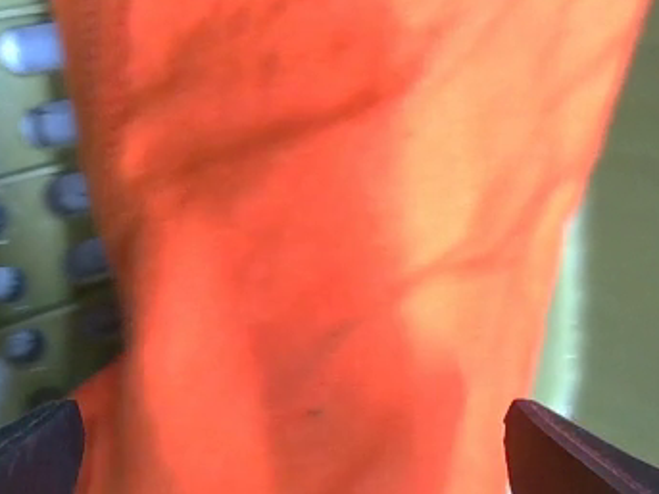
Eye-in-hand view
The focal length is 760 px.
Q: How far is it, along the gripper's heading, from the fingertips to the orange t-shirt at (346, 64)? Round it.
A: About 3 cm.
